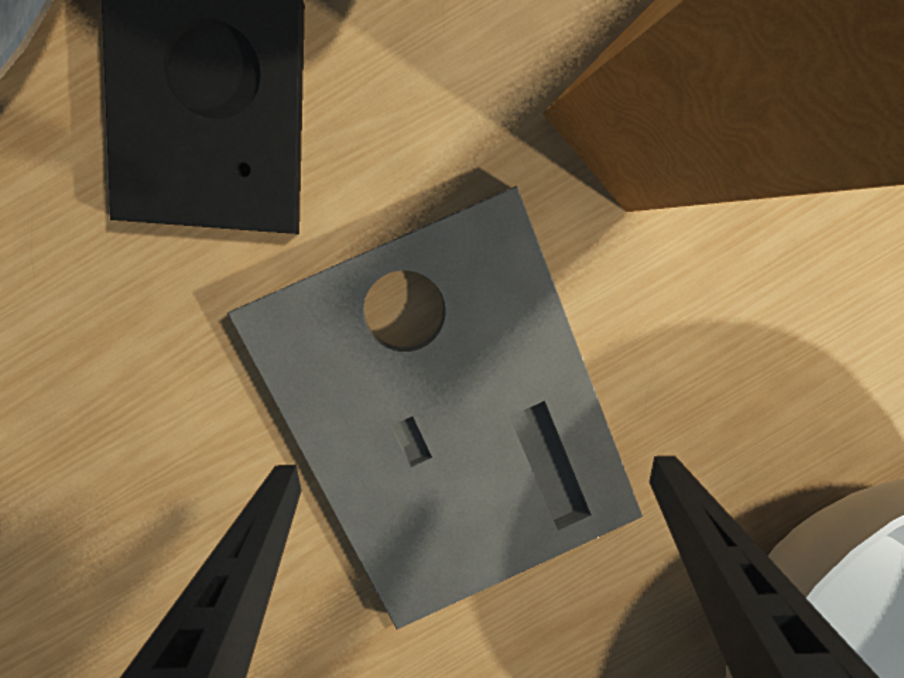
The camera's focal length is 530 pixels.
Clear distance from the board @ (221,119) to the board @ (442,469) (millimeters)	14
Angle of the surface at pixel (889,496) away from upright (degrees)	23
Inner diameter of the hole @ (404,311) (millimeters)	28
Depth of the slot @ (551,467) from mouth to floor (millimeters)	7
